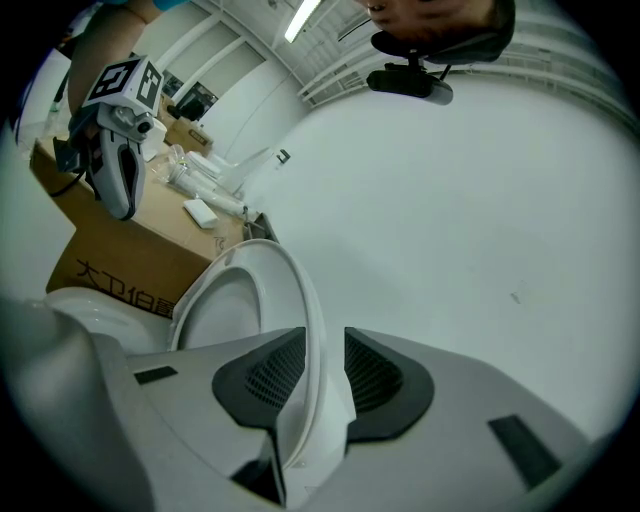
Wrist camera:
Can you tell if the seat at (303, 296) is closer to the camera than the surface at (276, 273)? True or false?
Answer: true
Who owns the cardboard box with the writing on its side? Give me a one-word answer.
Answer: Unknown
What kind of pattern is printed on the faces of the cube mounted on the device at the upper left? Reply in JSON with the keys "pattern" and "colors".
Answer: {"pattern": "blocky square markers", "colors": ["black", "white"]}
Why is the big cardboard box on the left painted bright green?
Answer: It isn't green; it's brown.
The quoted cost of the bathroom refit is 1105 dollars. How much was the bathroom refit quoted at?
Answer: The bathroom refit was quoted at 1105 dollars.
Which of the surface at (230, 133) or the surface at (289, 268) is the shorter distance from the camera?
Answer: surface at (289, 268)
